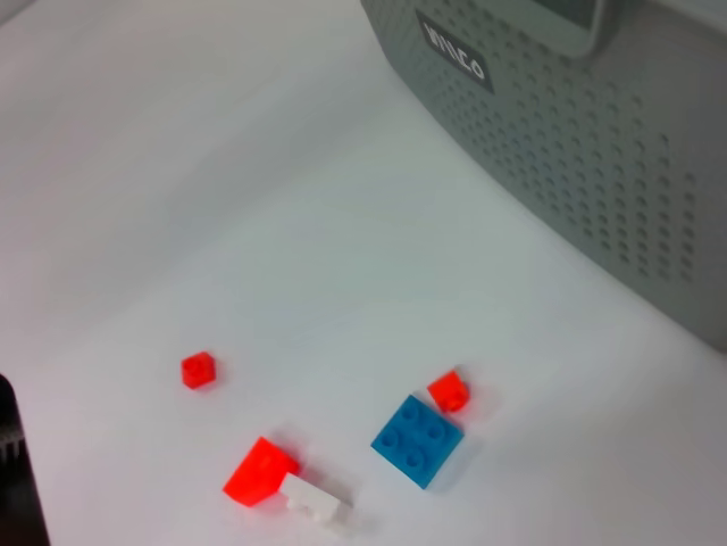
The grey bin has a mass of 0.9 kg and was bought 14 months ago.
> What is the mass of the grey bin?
0.9 kg
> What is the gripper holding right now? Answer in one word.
Nothing
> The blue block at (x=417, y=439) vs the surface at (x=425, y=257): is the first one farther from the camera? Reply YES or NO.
NO.
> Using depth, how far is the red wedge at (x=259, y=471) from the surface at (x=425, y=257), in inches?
5.6
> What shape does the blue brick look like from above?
It looks roughly square, with round studs on top.
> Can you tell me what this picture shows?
A few red, white and blue toy bricks lie on a white surface near a grey perforated plastic bin.
